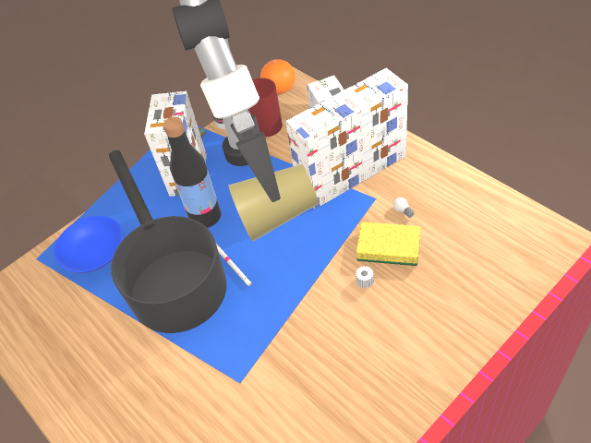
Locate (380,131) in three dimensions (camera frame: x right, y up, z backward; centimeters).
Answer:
(15.0, 15.8, -112.6)

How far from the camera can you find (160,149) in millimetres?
1126

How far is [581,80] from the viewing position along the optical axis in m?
2.35

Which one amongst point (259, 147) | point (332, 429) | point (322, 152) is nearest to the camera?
point (259, 147)

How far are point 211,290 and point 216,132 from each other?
0.43m

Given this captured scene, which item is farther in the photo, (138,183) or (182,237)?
(138,183)

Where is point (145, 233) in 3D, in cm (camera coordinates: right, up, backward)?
(-25.2, -1.9, -107.3)

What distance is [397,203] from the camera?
1.12 metres

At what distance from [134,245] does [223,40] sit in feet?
1.33

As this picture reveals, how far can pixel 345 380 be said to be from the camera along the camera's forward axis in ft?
3.12

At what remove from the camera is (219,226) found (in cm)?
116.4

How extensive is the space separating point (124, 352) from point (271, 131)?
1.721ft

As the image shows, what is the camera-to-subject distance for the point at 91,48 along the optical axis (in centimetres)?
283.7

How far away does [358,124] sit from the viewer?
3.539 ft

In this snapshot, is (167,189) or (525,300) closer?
(525,300)

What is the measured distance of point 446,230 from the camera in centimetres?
110.3

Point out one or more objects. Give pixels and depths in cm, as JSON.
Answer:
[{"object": "bowl", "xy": [88, 244], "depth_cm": 116.8}, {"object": "sponge", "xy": [388, 244], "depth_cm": 106.6}]

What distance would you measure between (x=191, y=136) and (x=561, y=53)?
1.83m
